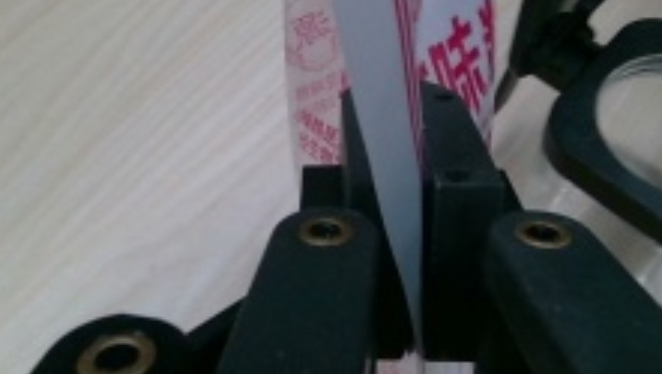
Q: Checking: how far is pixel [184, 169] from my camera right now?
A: Pixel [184, 169] sits about 0.311 m away.
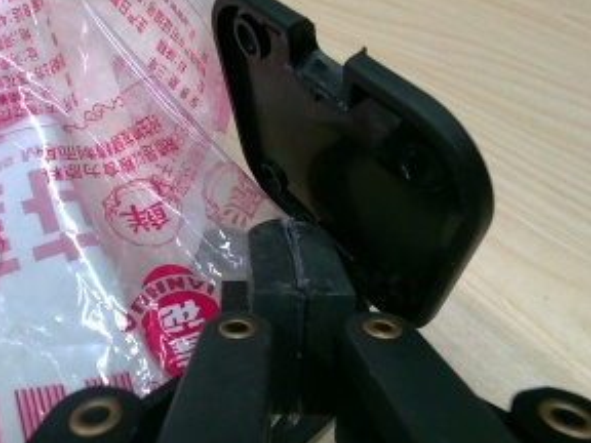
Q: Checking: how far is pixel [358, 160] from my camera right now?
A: Pixel [358, 160] sits about 0.091 m away.
